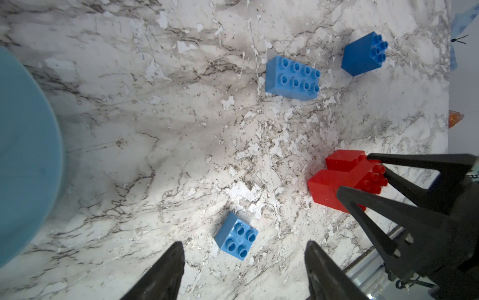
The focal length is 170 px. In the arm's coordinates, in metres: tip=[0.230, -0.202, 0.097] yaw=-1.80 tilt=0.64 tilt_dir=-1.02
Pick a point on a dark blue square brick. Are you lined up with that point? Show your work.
Dark blue square brick: pixel (235, 239)
Spot straight below the gripper: (201, 202)
Gap right in the image ~ 0.030 m
Gap up in the image ~ -0.034 m
Image right, in the arm's axes = (cos(yaw), sin(yaw)) = (cos(-1.80), sin(-1.80)) = (-0.227, -0.974)
Image up, in the arm's axes = (-sin(yaw), cos(yaw)) = (0.974, -0.227)
Move = gap right * image right + gap up * image up = 0.030 * (-0.227, -0.974) + (-0.034) * (0.974, -0.227) = (-0.040, -0.022) m
New position = tip + move = (0.230, -0.202) + (-0.040, -0.022) = (0.190, -0.224) m
Length of the move = sqrt((-0.040)**2 + (-0.022)**2) = 0.046 m
Lined up (within 0.02 m)? 0.046 >= 0.02, so no
